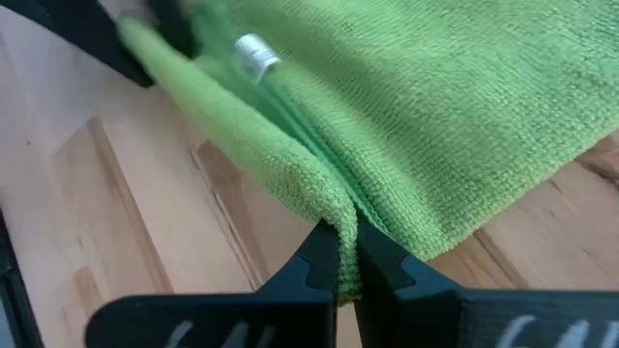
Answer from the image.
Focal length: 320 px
Looking at the white tag, how wide is it? Say it as you would aloud. Thirteen millimetres
Depth-wise, the white tag or the lime-green towel: which comes first? The lime-green towel
Distance of the white tag at pixel (256,53) relative to the lime-green towel at pixel (452,93)? Say it as you would aloud. Eighty-one millimetres
